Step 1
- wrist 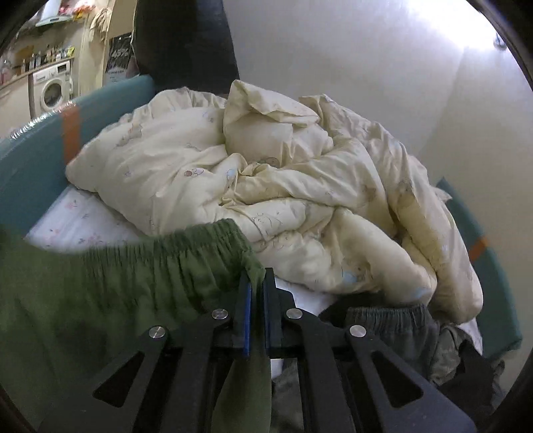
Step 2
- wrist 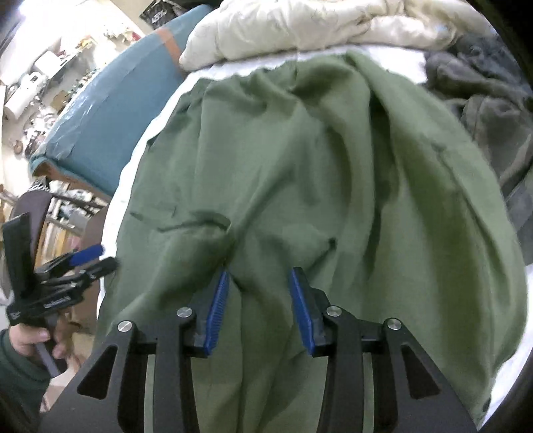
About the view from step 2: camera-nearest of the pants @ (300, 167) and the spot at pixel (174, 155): the pants @ (300, 167)
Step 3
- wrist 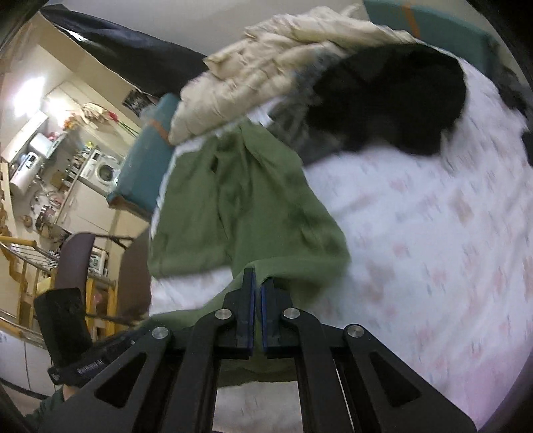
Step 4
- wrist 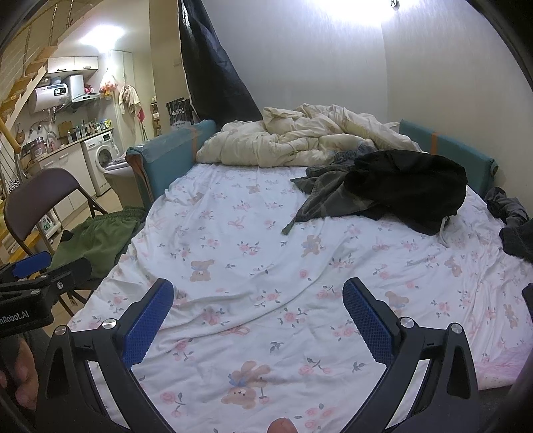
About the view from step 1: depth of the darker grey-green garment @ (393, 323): 0.246 m
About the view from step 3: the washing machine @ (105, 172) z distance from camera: 2.245 m
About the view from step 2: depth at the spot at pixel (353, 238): 0.147 m
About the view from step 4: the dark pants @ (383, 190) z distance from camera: 0.498 m
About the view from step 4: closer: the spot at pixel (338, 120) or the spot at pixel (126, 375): the spot at pixel (126, 375)
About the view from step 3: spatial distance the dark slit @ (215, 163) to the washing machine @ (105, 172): 2.630 m
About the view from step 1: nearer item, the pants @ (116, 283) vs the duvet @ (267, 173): the pants
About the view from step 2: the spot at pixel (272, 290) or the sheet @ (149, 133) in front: the spot at pixel (272, 290)
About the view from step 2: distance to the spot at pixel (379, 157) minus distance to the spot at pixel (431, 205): 0.042 m
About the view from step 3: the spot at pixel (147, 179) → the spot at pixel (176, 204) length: 0.218 m
